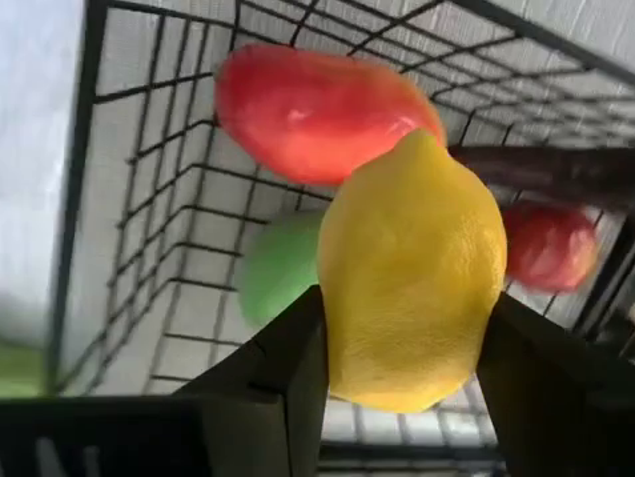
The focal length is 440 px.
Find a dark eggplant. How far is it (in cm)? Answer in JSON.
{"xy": [613, 177], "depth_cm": 21.0}
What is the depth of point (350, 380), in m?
0.093
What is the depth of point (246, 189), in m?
0.251
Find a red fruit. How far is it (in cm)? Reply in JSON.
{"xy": [313, 111], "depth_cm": 18.7}
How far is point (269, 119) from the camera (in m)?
0.185
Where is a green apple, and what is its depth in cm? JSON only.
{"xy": [280, 264], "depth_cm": 21.1}
